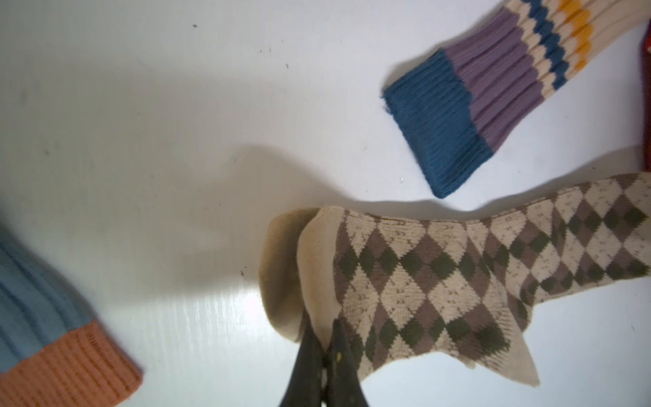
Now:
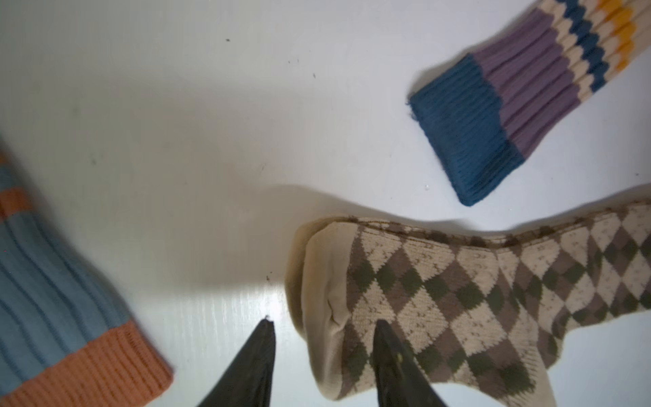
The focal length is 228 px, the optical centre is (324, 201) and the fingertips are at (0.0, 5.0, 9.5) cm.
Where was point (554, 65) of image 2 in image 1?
[520, 62]
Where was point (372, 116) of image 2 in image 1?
[347, 108]
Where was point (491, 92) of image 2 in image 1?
[461, 87]
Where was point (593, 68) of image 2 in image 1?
[555, 66]
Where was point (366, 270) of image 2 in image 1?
[351, 256]
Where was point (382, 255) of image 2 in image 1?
[361, 238]
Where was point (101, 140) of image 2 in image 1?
[54, 129]
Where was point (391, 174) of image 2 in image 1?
[366, 166]
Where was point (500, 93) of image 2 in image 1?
[470, 88]
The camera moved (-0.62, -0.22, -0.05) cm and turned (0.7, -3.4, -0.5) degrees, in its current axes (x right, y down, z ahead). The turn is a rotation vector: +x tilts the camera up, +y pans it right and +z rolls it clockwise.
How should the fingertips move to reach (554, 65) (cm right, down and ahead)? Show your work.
Same point in image 1: (520, 62)
Lens distortion: small
Corrected for the turn = (520, 62) rotated by (-0.7, 3.4, 0.5) degrees = (544, 60)
Shift in x = 544 - 554 = -10 px
Pixels from centre = 544 - 324 = 220 px
Depth = (focal length * move right - pixels from centre * move ahead) / shift = (228 * (-0.62) - 220 * (-0.05)) / (-10) = (-141.36 - (-11)) / (-10) = -130.36 / (-10) = 13.0 cm
Right of the camera ~ 13.2 cm
Down from the camera ~ -7.3 cm
Offset = (right, down, depth) - fingertips = (13.2, -7.3, 13.0) - (0.0, 5.0, 9.5) = (13.2, -12.3, 3.5) cm
Between the fingers? no
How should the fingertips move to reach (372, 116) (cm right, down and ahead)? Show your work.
Same point in image 1: (347, 108)
Lens distortion: small
Corrected for the turn = (347, 108) rotated by (-0.7, 3.4, 0.5) degrees = (361, 111)
Shift in x = 361 - 372 = -11 px
Pixels from centre = 361 - 324 = 37 px
Depth = (focal length * move right - pixels from centre * move ahead) / shift = (228 * (-0.62) - 37 * (-0.05)) / (-11) = (-141.36 - (-1.85)) / (-11) = -139.51 / (-11) = 12.7 cm
Right of the camera ~ 2.7 cm
Down from the camera ~ -4.4 cm
Offset = (right, down, depth) - fingertips = (2.7, -4.4, 12.7) - (0.0, 5.0, 9.5) = (2.7, -9.4, 3.2) cm
Between the fingers? no
